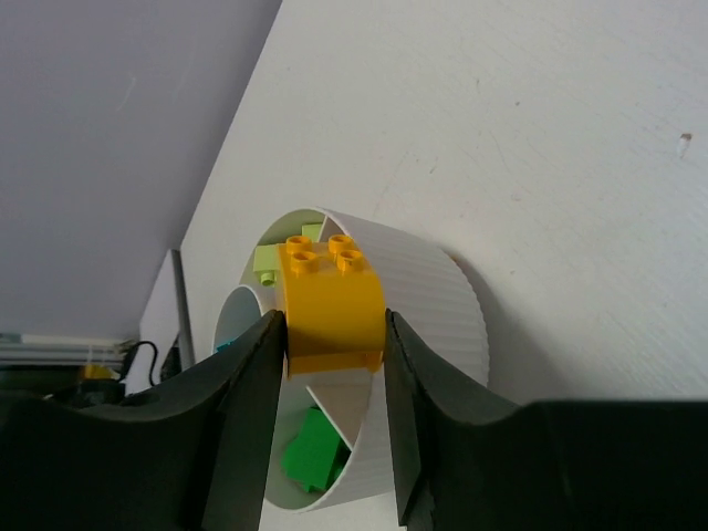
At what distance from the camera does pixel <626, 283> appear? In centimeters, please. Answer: About 18.3 cm
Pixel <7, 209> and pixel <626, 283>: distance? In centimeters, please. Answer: About 80.9 cm
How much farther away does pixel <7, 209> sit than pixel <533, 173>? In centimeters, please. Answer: About 43.0 cm
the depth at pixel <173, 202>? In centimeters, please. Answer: About 73.9 cm
